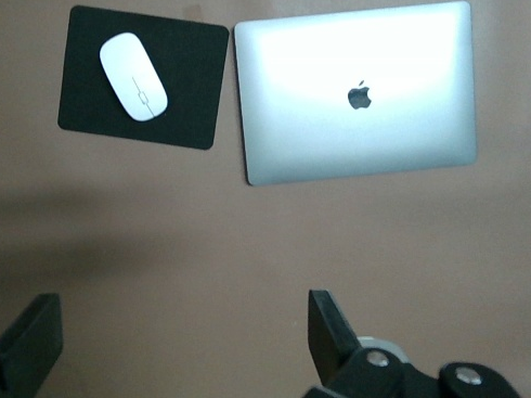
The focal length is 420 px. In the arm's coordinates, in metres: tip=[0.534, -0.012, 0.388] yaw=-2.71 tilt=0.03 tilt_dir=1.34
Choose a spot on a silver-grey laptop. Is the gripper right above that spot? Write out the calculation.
Silver-grey laptop: pixel (358, 93)
Where the gripper would land: (210, 157)
Offset right in the image ≈ 0.192 m
Offset up in the image ≈ 0.081 m
Image right, in the arm's axes = (cos(yaw), sin(yaw)) = (cos(-2.71), sin(-2.71)) = (-0.908, -0.418)
Image up, in the arm's axes = (-sin(yaw), cos(yaw)) = (0.418, -0.908)
Move = offset right · image right + offset up · image up = 0.192 · (-0.908, -0.418) + 0.081 · (0.418, -0.908) = (-0.140, -0.154) m
Target = tip + move = (0.534, -0.012) + (-0.140, -0.154) = (0.394, -0.166) m
Distance to move = √((-0.140)² + (-0.154)²) = 0.208 m
Lined up (within 0.02 m)? 0.208 ≥ 0.02, so no
